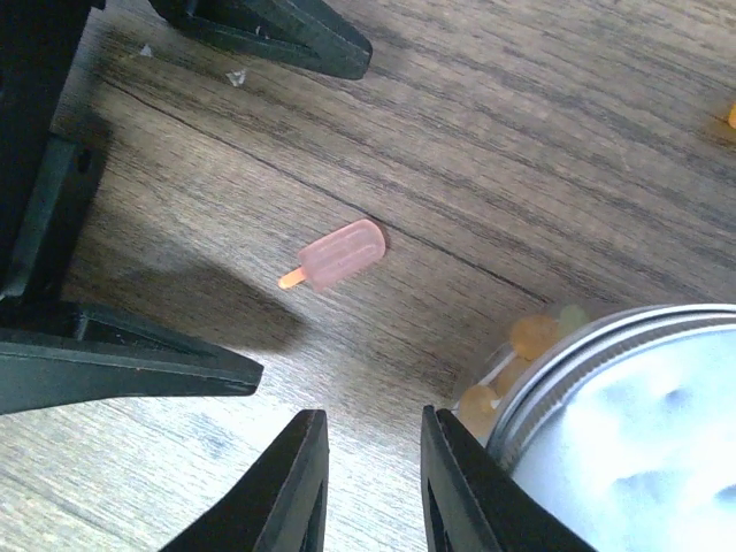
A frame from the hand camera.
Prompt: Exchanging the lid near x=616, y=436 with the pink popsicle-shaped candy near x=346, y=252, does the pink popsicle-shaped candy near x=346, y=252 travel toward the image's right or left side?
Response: right

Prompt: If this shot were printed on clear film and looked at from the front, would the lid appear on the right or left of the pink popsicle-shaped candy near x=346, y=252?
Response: right

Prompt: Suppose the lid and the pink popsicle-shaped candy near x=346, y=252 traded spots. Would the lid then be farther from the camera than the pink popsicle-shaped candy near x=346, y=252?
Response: yes

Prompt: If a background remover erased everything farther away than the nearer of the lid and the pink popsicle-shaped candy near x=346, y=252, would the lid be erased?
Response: no

